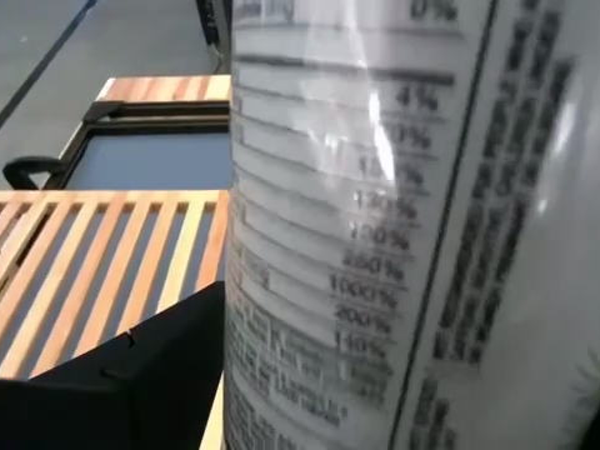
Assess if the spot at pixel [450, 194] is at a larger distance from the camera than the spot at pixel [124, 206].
no
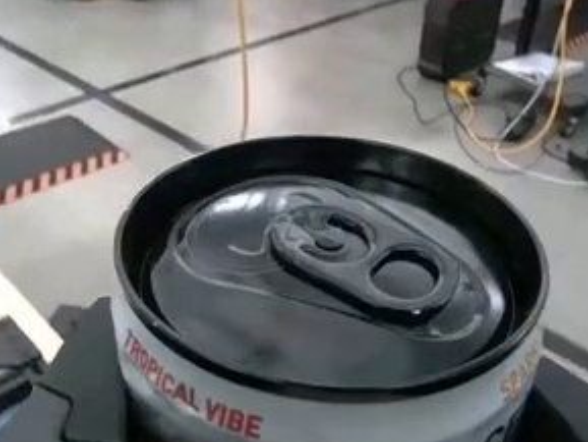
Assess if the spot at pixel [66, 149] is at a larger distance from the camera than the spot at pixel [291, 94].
no
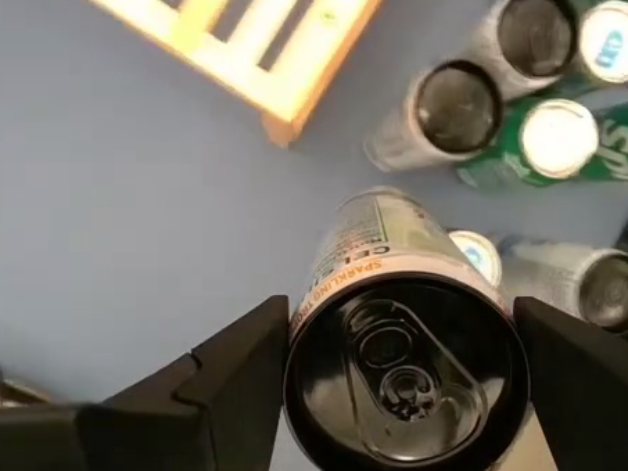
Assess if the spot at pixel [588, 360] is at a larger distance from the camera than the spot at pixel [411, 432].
no
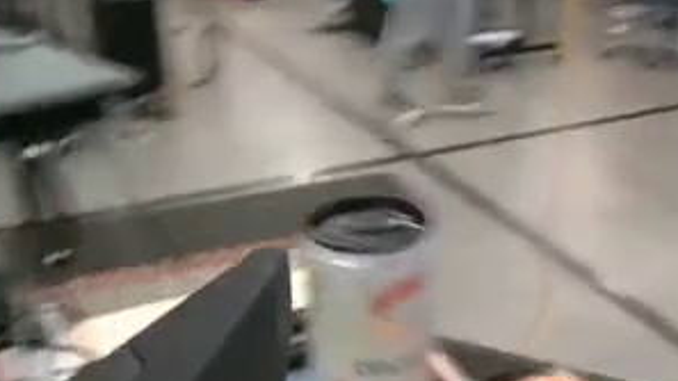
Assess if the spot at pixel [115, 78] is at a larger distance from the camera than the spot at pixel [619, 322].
no
